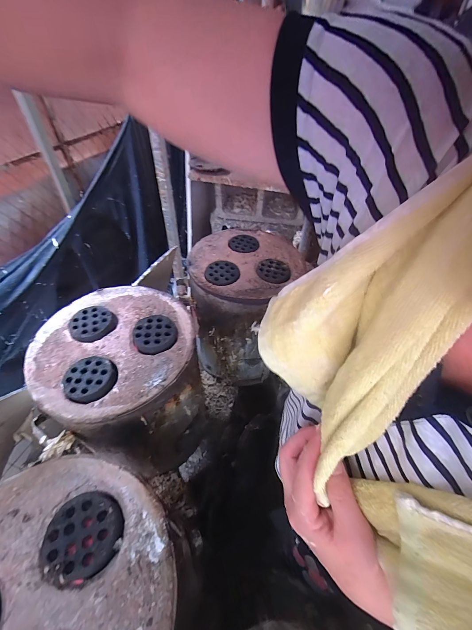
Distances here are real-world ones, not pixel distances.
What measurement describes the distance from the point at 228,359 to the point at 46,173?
1.166 meters

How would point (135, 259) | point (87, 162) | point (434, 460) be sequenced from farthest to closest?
point (135, 259)
point (87, 162)
point (434, 460)

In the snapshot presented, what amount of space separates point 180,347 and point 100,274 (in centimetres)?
108.6

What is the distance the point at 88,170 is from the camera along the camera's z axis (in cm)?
142.3

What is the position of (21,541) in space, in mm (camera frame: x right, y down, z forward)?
(-316, 333, 403)

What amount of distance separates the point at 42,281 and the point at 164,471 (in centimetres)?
91.1

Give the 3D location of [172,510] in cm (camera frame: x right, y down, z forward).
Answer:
(-18.4, 56.6, 79.4)

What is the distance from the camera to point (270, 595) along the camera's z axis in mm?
893

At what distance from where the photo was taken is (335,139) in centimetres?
16.9

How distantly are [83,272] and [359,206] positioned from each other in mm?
1515

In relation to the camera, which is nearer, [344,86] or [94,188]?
[344,86]

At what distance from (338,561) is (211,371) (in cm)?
87.4

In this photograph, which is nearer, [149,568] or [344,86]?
[344,86]

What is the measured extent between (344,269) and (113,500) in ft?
1.660

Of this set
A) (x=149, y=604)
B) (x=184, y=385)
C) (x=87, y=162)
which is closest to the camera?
(x=149, y=604)

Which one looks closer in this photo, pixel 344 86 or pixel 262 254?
pixel 344 86

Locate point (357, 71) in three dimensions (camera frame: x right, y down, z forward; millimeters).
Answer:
(66, -132, 148)

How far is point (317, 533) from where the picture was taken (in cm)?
22.4

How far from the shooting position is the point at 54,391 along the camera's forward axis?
22.11 inches

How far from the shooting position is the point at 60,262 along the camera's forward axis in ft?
3.982

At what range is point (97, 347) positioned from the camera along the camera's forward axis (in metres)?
0.641

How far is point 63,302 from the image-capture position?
4.440 feet

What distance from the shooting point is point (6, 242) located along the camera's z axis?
1.145 m
